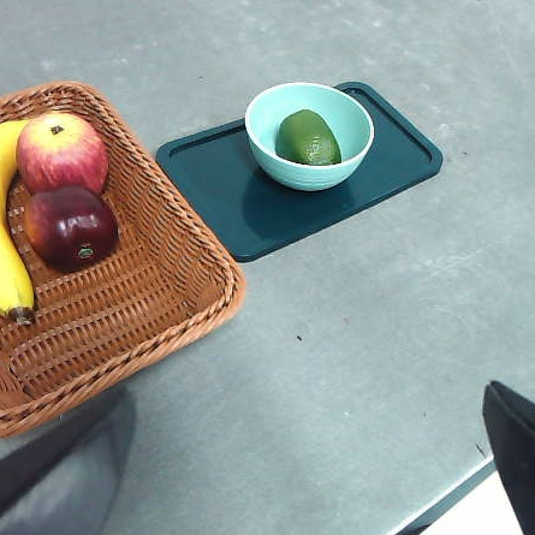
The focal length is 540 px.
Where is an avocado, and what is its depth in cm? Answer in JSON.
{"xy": [309, 137], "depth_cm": 50.0}
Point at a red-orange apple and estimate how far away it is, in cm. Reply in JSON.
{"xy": [60, 152], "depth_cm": 42.2}
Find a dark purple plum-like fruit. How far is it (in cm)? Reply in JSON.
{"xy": [70, 226], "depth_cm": 40.0}
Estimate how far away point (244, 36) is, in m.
0.665
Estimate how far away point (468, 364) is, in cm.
43.7
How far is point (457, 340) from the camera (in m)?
0.449
